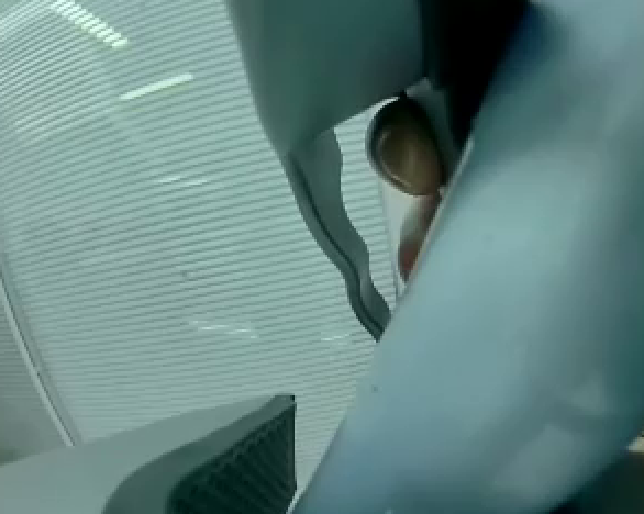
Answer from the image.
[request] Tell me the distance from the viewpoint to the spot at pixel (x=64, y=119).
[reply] 762 mm from the camera.
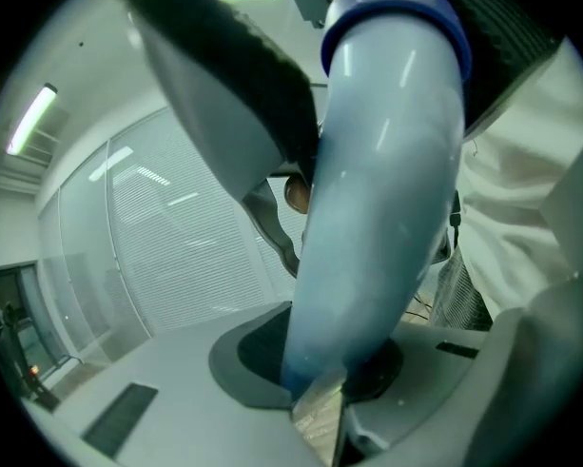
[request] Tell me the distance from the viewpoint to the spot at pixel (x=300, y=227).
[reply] 1159 mm from the camera.
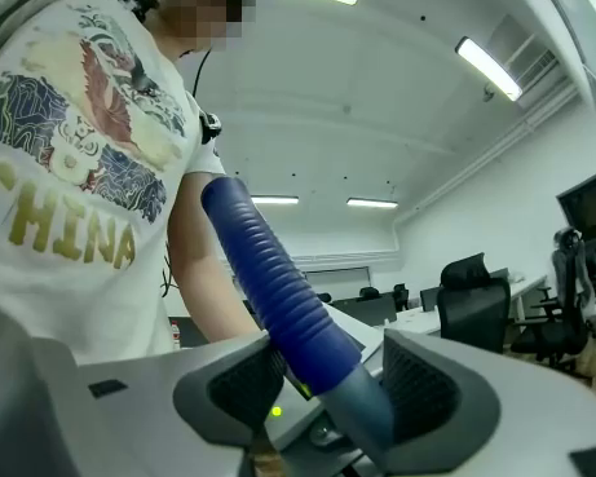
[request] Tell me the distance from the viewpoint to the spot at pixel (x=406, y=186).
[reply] 4492 mm from the camera.
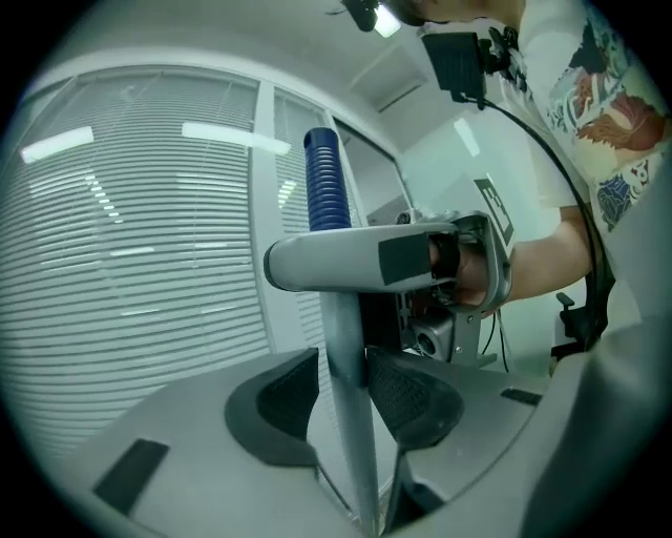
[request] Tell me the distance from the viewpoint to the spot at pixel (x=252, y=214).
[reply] 445 mm from the camera.
